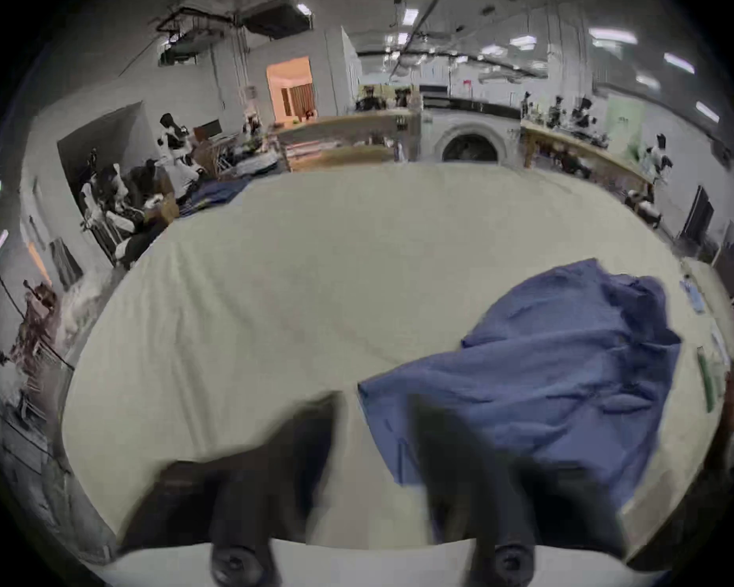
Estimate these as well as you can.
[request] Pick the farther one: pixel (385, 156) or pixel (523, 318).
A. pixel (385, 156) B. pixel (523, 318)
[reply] A.
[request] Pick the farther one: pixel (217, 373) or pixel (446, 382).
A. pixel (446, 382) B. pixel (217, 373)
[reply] B.
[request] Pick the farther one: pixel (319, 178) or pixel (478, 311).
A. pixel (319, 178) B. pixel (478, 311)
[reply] A.
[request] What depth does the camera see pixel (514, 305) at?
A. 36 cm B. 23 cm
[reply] B.
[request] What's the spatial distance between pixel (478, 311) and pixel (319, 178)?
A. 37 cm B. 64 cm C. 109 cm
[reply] B.
